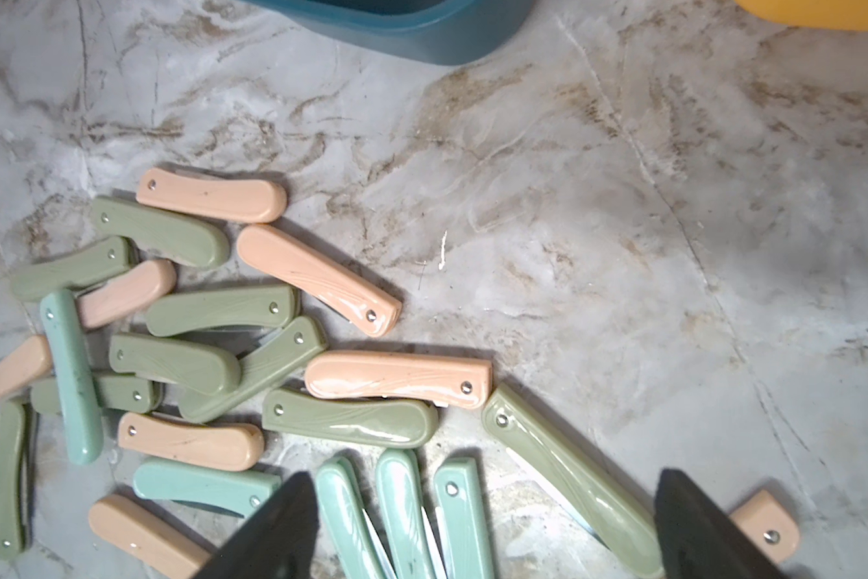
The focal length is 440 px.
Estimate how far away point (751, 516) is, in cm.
17.7
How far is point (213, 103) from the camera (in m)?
0.257
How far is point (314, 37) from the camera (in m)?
0.240
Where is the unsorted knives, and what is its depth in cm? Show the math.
Position in the image: (397, 374)
Edges: (305, 371), (493, 385)
Size in the image = sqrt((493 - 305)^2 + (385 - 371)^2) = 189 px
Physical size: about 9.8 cm
Distance from the camera = focal length * physical size / size in the image = 440 * 9.8 / 189 = 22.8 cm
